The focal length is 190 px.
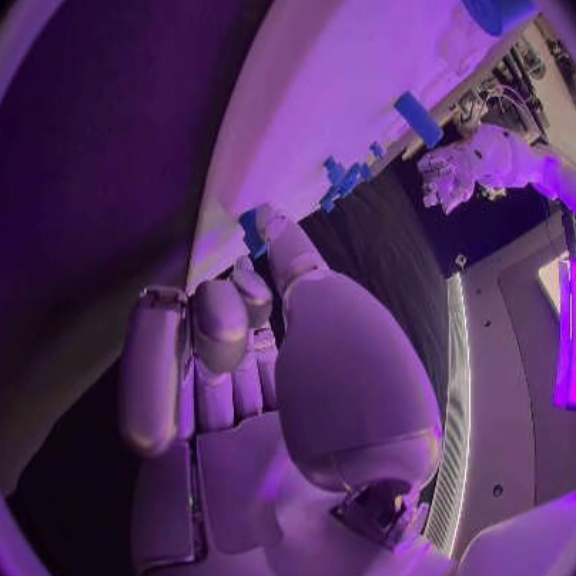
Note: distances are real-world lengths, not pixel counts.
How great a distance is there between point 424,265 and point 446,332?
630mm

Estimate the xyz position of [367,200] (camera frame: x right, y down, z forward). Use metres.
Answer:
(0.602, -0.544, 1.331)

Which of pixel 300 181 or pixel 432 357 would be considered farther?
pixel 432 357

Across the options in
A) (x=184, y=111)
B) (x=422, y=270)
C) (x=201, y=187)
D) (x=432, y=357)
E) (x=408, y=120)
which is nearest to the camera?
(x=184, y=111)

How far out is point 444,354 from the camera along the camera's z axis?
4.374 feet

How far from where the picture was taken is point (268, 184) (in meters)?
0.090

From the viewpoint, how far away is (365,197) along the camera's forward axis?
1.339 m

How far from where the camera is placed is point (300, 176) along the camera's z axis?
0.113 metres

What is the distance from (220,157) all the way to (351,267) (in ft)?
2.986

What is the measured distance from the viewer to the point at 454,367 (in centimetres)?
136.0

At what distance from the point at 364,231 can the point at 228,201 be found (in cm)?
118.2

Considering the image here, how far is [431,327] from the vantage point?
1307 millimetres

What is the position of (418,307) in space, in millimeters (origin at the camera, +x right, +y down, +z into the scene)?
(1004, 113, 1258)

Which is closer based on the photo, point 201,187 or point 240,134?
point 240,134

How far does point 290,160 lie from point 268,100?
38mm

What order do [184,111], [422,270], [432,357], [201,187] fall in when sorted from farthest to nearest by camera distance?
[422,270] → [432,357] → [201,187] → [184,111]

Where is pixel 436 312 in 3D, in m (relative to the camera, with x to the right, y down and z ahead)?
(1.455, 0.185, 1.512)

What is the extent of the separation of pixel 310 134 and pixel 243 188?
35 mm

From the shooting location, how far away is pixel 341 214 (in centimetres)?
103.3

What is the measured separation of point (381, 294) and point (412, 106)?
1.001 metres

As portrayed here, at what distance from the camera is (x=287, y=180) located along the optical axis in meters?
0.103

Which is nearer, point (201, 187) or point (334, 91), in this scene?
point (334, 91)

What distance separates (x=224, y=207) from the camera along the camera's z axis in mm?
81
